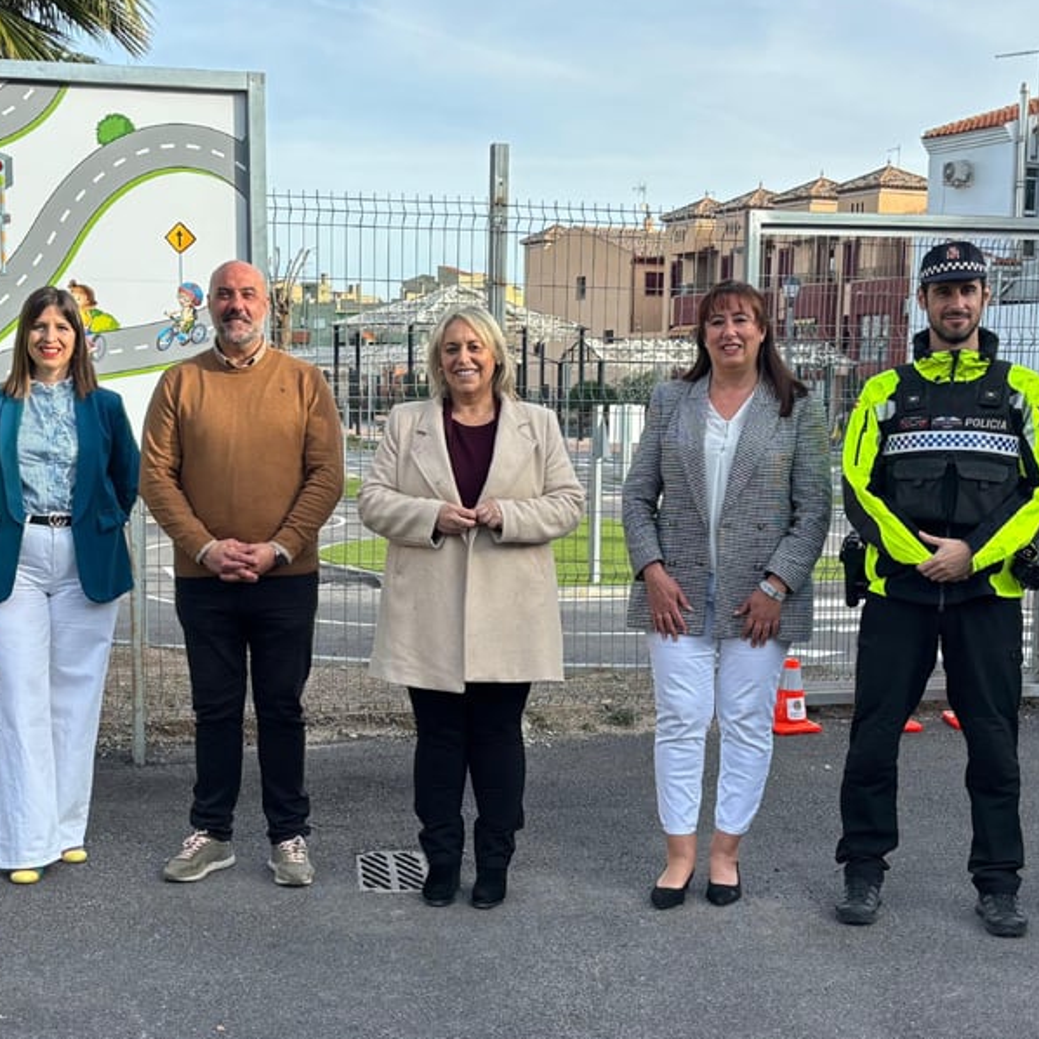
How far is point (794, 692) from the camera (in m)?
6.402
